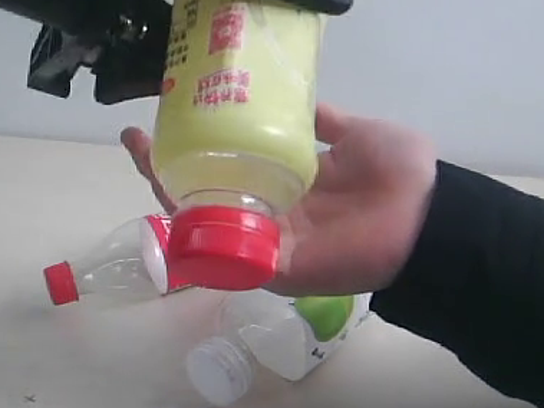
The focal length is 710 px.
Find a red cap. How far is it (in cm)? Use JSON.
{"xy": [224, 247], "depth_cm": 23.0}
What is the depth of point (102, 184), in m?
0.737
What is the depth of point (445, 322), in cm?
31.5
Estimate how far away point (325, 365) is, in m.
0.483
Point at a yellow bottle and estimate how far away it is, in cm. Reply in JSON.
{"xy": [234, 137], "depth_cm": 22.4}
